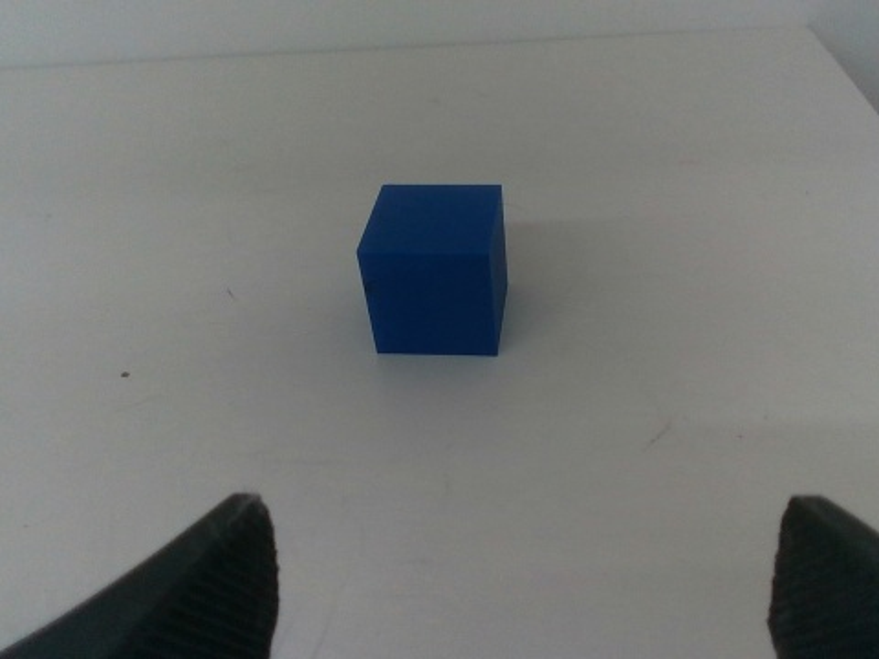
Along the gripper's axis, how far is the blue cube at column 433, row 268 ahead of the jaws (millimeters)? about 198 millimeters
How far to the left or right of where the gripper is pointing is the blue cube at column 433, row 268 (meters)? left by 0.025 meters
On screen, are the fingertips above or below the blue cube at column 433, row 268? below
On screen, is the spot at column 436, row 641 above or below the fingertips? below
